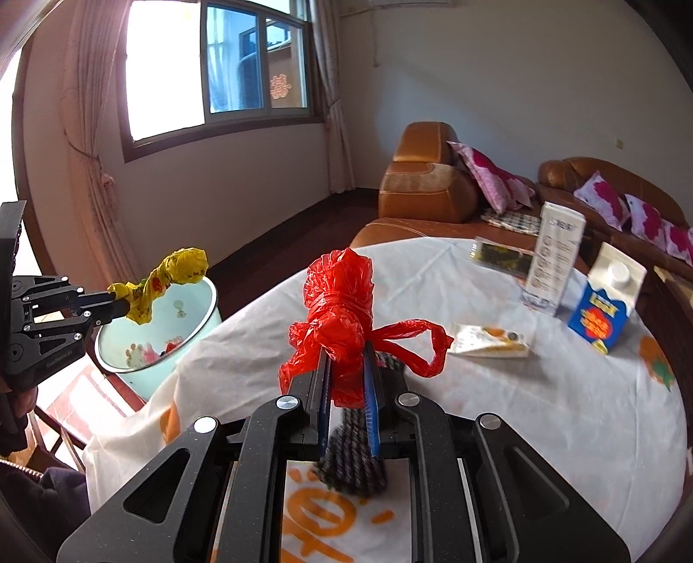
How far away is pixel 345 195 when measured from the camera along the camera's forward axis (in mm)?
2656

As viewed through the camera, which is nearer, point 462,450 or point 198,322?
point 462,450

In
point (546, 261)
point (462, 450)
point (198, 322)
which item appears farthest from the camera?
point (198, 322)

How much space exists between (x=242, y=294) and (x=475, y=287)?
1351mm

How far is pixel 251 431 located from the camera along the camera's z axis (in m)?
0.060

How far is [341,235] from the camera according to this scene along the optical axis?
80.52 inches

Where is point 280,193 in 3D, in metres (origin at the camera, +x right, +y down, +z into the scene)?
(-0.479, -0.700, 1.942)

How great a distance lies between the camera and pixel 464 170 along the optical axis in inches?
49.63

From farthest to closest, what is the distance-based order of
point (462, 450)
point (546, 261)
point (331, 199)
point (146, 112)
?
point (331, 199)
point (146, 112)
point (546, 261)
point (462, 450)

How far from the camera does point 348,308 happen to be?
130 millimetres

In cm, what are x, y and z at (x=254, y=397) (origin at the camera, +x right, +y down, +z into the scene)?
(-7.4, 9.4, 20.0)

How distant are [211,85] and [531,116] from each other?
2601 millimetres

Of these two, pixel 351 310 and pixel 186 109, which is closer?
pixel 351 310

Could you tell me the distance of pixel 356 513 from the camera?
4.91 inches

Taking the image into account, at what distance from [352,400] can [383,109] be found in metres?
2.757

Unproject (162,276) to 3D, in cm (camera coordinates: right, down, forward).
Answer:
(-16.2, -0.7, 20.0)

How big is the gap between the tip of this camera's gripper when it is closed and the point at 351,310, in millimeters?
24

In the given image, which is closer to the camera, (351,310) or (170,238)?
(351,310)

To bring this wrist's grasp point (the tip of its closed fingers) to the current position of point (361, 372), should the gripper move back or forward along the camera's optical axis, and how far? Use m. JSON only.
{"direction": "back", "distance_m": 0.019}

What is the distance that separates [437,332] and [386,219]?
1.050 m

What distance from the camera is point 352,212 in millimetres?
2475

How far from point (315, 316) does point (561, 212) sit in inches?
11.24

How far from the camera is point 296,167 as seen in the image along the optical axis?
202.3 centimetres

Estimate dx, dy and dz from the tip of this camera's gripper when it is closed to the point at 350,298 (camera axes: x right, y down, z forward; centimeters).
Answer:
(0.2, -2.9, 0.6)

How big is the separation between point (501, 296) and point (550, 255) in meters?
0.087

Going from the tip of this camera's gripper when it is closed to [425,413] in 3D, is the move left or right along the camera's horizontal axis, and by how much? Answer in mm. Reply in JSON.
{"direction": "right", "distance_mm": 23}

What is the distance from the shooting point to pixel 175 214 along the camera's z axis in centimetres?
117.4
